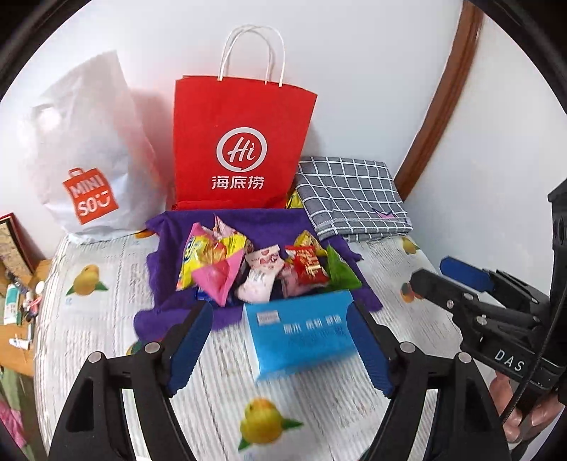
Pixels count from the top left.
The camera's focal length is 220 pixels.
Prompt: The tablecloth seen at (106, 319) — depth in millimeters? A rough figure will do.
Response: 231 millimeters

Prompt: What's the camera depth reading for the spot at (343, 139) in millimeters? A rough figure will do.
Response: 504 millimeters

Prompt: how far apart the blue box seen at (301, 330) and the spot at (236, 189)
Answer in millimeters. A rough figure will do.
Response: 272 millimeters

Prompt: For this image, determine the depth of the folded grey checked cloth seen at (351, 199). Answer in millimeters. A rough figure will do.
Response: 496 millimeters

Prompt: Which is nearer to the camera, would you say: the purple cloth seen at (167, 284) or the spot at (383, 336)?
Response: the spot at (383, 336)

Prompt: Please tell me the depth of the red paper bag seen at (241, 142) as seen from the camera. Answer in millimeters. A rough figure will do.
Response: 320 millimeters

Prompt: depth check: the spot at (393, 130) beyond the blue box seen at (301, 330)?
Response: yes

